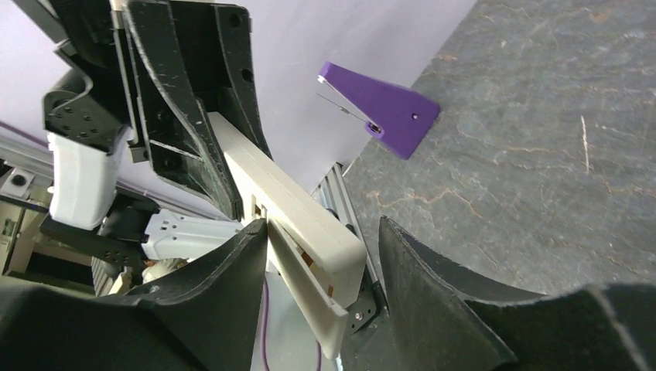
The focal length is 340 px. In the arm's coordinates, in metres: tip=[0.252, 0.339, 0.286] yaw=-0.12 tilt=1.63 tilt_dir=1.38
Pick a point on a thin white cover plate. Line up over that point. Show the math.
Thin white cover plate: at (309, 297)
Where the gripper would land: (323, 224)
Offset right in the picture ~ -0.008 m
Offset up in the picture ~ -0.031 m
Picture right, in the arm's axes = (cos(yaw), sin(yaw)) = (cos(-0.12), sin(-0.12)) = (0.993, -0.120)
Picture up, in the arm's axes = (-sin(yaw), cos(yaw)) = (0.120, 0.993)
Move = offset right * picture right + offset up * picture up = -0.008 * (0.993, -0.120) + (-0.031) * (0.120, 0.993) = (-0.012, -0.030) m
Goal = tip + move = (0.252, 0.339) + (-0.012, -0.030) = (0.240, 0.309) m
Distance to move = sqrt((-0.012)**2 + (-0.030)**2) = 0.032 m
Lined up to begin with (within 0.02 m)? 0.032 >= 0.02, so no
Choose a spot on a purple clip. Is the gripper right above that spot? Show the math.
Purple clip: at (397, 112)
Where the gripper would land: (323, 224)
Offset right in the picture ~ -0.079 m (as if seen from straight overhead; perspective puts the point's pixel right of the landing spot)
Offset up in the picture ~ 0.379 m
Picture right, in the arm's axes = (cos(yaw), sin(yaw)) = (cos(-0.12), sin(-0.12)) = (0.993, -0.120)
Picture up, in the arm's axes = (-sin(yaw), cos(yaw)) = (0.120, 0.993)
Move = offset right * picture right + offset up * picture up = -0.079 * (0.993, -0.120) + 0.379 * (0.120, 0.993) = (-0.033, 0.386) m
Goal = tip + move = (0.252, 0.339) + (-0.033, 0.386) = (0.219, 0.725) m
Distance to move = sqrt((-0.033)**2 + 0.386**2) = 0.387 m
Lined up (within 0.02 m)? 0.387 >= 0.02, so no
